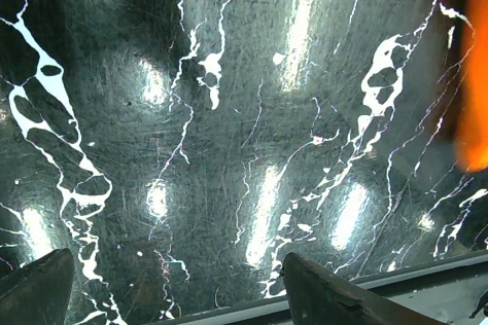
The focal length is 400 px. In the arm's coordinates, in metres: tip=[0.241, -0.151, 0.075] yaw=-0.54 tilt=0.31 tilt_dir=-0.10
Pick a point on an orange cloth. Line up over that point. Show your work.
Orange cloth: pixel (484, 134)
Going straight down, the gripper lands at: (144, 159)
Offset right in the image: about 0.216 m
Offset up in the image: about -0.018 m, after correcting for the viewing angle (in raw pixels, the point is above the landing spot)
Image right, in the arm's axes = (cos(yaw), sin(yaw)) = (cos(-0.54), sin(-0.54)) = (0.858, -0.514)
Image up, in the arm's axes = (-sin(yaw), cos(yaw)) = (0.514, 0.858)
Move = offset right * image right + offset up * image up = 0.216 * (0.858, -0.514) + (-0.018) * (0.514, 0.858) = (0.176, -0.126) m
Goal = tip + move = (0.241, -0.151) + (0.176, -0.126) = (0.417, -0.277) m
Distance to move = sqrt(0.176^2 + (-0.126)^2) = 0.216 m
Lined up before the move (within 0.02 m)? 0.216 >= 0.02, so no
